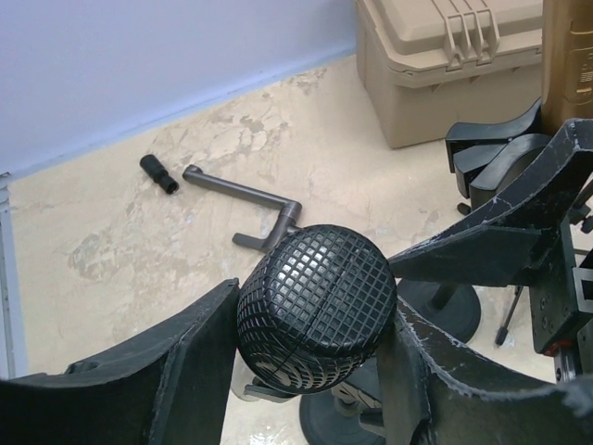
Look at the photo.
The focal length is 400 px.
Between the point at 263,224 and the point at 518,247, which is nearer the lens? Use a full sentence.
Of the two, the point at 518,247 and the point at 263,224, the one nearest the camera is the point at 518,247.
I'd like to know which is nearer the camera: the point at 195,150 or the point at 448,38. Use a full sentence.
For the point at 195,150 versus the point at 448,38, closer to the camera is the point at 448,38.
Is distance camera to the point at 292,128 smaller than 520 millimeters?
No
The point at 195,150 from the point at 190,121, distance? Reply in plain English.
Straight-line distance, the point at 195,150 to the point at 190,121: 67 millimeters.
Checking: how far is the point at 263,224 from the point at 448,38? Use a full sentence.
The vector from the point at 263,224 to the point at 448,38 has a length of 339 millimeters.
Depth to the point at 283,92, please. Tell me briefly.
The point at 283,92 is at a depth of 715 millimeters.
